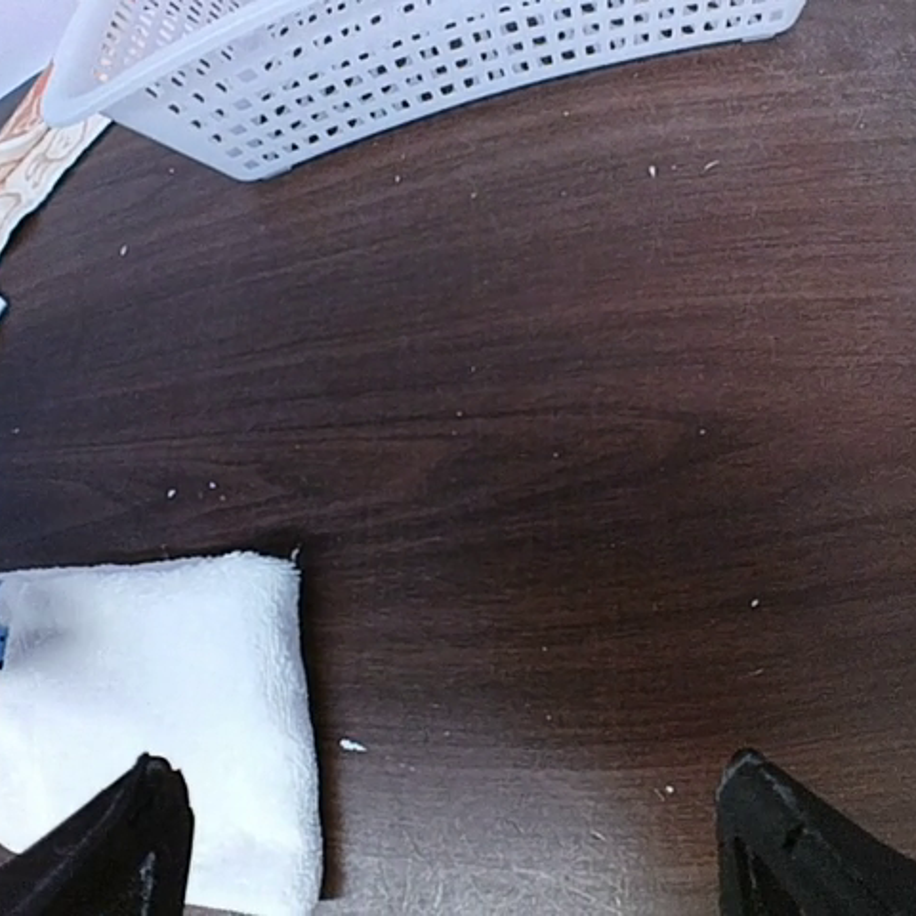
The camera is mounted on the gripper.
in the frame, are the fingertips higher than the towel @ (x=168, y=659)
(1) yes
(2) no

2

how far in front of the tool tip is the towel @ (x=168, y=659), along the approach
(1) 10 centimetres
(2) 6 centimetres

1

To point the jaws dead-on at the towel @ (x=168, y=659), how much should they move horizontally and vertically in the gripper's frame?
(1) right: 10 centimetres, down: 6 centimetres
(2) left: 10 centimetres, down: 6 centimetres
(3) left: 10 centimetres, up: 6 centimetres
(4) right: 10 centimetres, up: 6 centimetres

2

